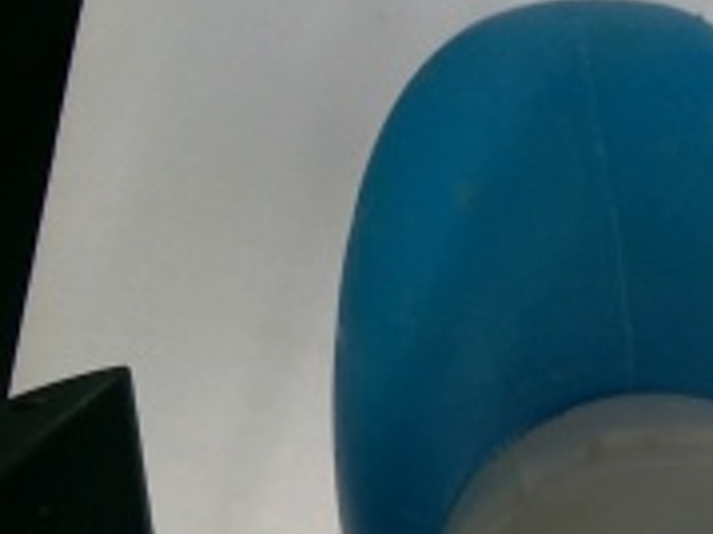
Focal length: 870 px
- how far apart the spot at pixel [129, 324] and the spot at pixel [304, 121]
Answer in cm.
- ~7.5 cm
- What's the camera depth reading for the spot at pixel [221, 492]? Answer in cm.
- ~25.4 cm
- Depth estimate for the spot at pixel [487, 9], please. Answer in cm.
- ~22.8 cm
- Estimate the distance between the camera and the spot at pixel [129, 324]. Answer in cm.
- ~25.3 cm
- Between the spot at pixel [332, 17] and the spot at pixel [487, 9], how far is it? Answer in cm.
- ~4.0 cm
